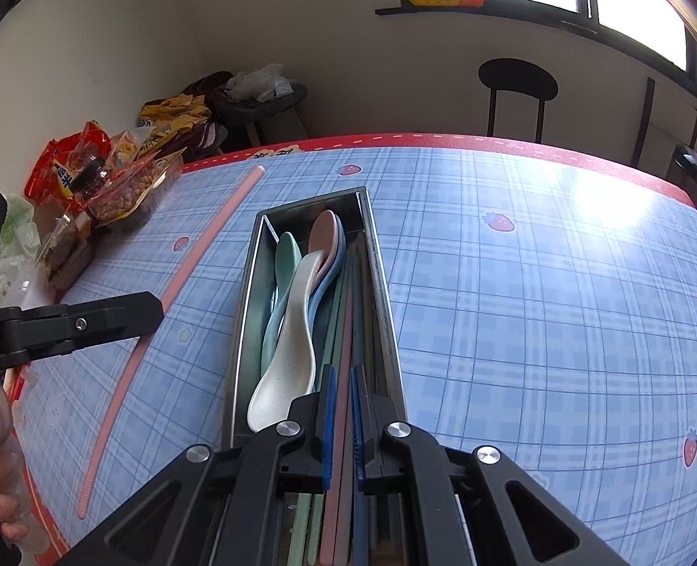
Q1. Estimate the distance that separates pixel x=473, y=164 and pixel x=251, y=252.
(a) 6.0 inches (b) 10.1 inches
A1. b

Q2. Using depth, how far is pixel x=370, y=217 from pixel x=121, y=246?
(a) 16.8 inches (b) 11.3 inches
A2. a

Q3. How much further from the lens than pixel x=370, y=217 is pixel x=473, y=164?
(a) 3.5 inches (b) 6.3 inches (c) 11.4 inches
A3. a

